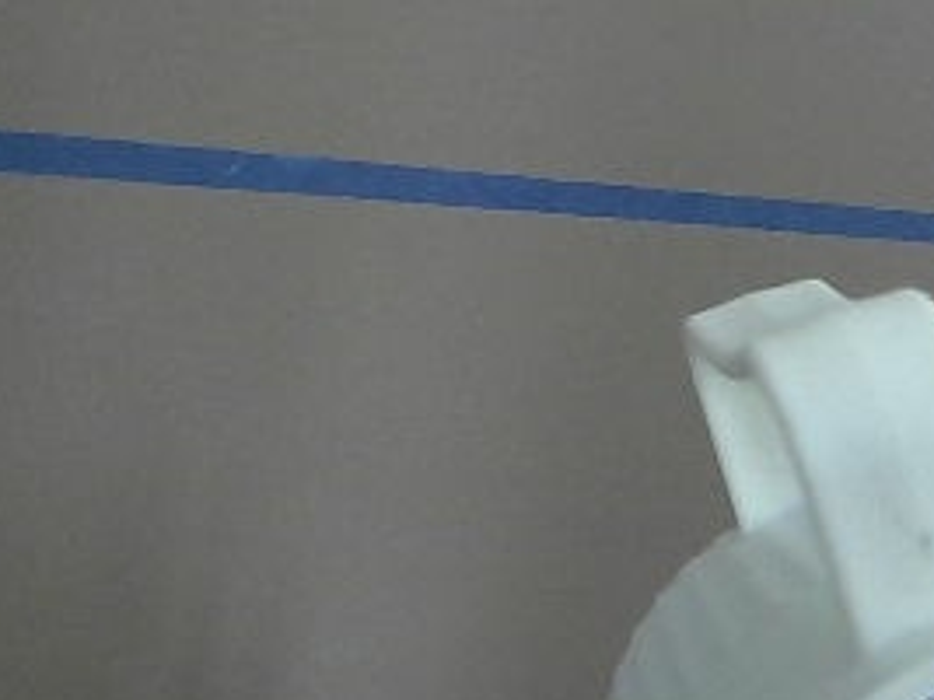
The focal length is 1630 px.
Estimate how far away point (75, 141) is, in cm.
37.8
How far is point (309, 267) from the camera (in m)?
0.416
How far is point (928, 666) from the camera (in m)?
0.158
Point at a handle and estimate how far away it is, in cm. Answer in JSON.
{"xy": [844, 411], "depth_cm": 16.5}
